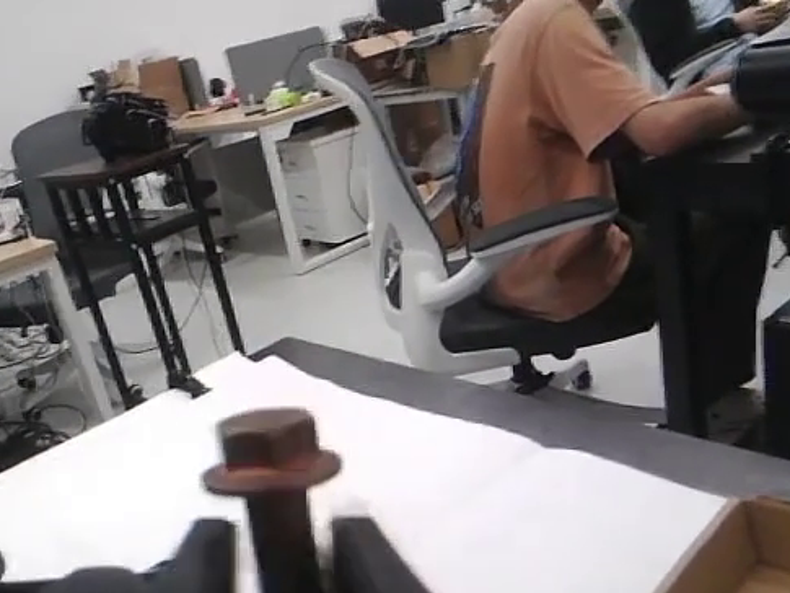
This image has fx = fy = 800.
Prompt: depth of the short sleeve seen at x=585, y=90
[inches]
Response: 49.3 inches

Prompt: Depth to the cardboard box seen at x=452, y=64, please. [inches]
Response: 120.5 inches

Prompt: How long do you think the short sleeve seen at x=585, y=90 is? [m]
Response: 0.202 metres

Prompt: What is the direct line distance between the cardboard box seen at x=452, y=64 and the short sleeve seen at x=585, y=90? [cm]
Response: 194.6 centimetres

